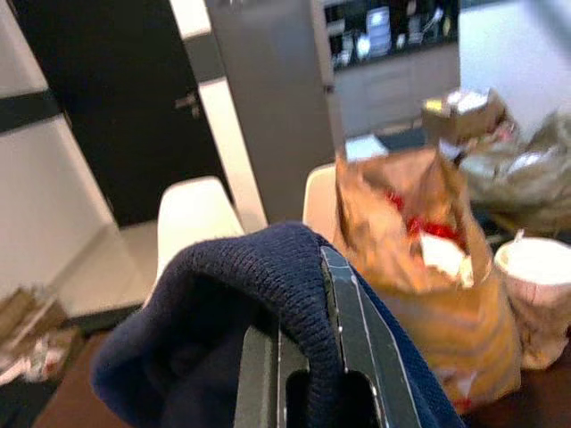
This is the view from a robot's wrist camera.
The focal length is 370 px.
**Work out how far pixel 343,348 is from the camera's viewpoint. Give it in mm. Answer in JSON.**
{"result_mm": 68}

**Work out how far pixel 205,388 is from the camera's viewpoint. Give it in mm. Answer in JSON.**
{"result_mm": 127}

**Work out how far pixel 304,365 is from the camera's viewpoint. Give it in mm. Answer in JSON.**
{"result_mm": 67}

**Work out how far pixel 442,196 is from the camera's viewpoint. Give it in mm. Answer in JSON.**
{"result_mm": 407}

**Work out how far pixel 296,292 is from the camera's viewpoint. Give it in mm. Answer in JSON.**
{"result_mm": 72}

